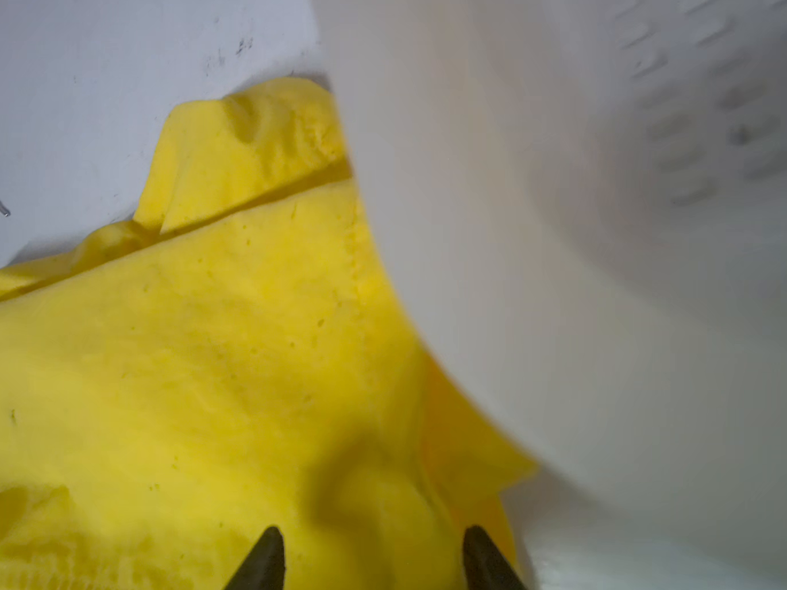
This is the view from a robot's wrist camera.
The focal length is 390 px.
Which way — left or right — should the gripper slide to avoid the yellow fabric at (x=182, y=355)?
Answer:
right
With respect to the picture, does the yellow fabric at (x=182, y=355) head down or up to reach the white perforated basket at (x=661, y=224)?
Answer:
up
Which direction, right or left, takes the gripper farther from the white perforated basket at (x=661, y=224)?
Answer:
left
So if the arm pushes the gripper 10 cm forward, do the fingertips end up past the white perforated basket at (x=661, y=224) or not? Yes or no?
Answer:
yes
